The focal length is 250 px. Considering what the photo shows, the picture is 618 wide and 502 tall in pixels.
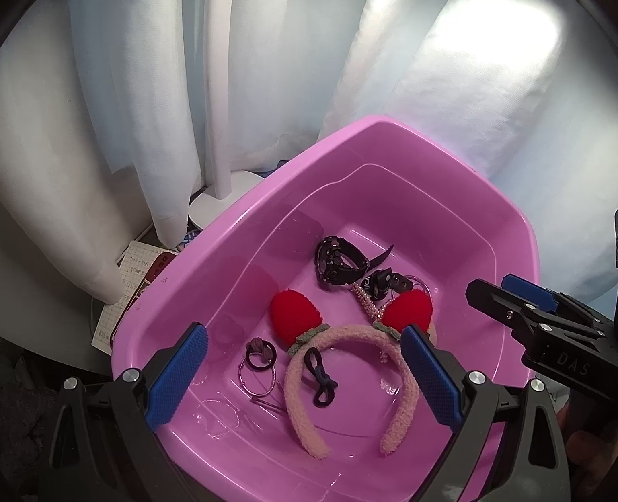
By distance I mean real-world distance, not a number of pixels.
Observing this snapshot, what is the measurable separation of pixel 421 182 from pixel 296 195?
182mm

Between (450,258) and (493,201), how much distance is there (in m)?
0.11

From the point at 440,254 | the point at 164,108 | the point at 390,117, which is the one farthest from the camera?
the point at 440,254

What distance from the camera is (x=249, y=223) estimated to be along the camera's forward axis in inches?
6.00

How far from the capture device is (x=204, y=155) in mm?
315

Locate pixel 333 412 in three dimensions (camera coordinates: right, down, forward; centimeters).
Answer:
(3.0, 19.2, 24.7)

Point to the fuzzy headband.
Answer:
(294, 392)

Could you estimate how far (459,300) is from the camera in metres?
0.30

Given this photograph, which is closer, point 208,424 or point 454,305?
point 208,424

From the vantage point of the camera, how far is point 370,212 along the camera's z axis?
1.175 feet

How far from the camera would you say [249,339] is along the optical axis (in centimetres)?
27.2

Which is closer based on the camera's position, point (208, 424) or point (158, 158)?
point (208, 424)

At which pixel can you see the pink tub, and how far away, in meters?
[264,196], 0.155 meters

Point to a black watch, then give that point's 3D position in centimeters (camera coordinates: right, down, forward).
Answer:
(336,265), at (3.3, 1.7, 29.5)

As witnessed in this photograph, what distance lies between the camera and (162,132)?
186 mm

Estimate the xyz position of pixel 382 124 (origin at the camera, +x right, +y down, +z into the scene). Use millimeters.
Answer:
(86, -147, 251)

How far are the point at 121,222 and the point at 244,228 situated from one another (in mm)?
267

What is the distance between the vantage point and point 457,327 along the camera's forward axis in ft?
0.86

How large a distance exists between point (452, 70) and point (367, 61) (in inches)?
4.00

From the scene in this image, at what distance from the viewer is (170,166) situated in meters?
0.23
